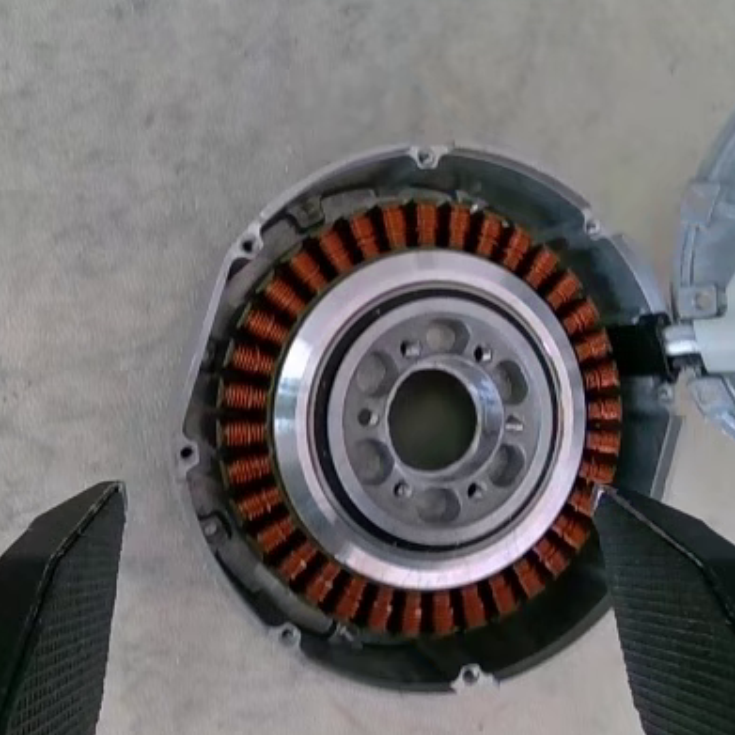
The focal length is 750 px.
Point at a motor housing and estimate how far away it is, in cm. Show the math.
Location: (425, 422)
Endpoints: (311, 654), (536, 170)
Size in the image = sqrt((536 - 311)^2 + (654 - 170)^2) = 534 px
Actual size ≈ 9.5 cm
Distance = focal length * actual size / size in the image = 750 * 9.5 / 534 = 13.3 cm
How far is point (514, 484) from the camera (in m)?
0.134
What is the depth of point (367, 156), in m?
0.126
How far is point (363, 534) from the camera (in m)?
0.127
